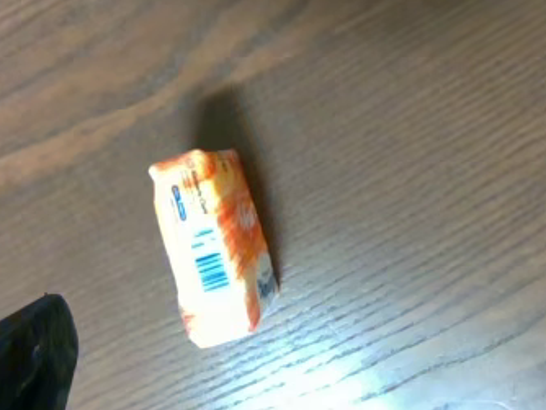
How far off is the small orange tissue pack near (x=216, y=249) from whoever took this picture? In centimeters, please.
Roughly 20.5 centimeters.

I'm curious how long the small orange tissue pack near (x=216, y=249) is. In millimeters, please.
About 74 millimeters, I think.

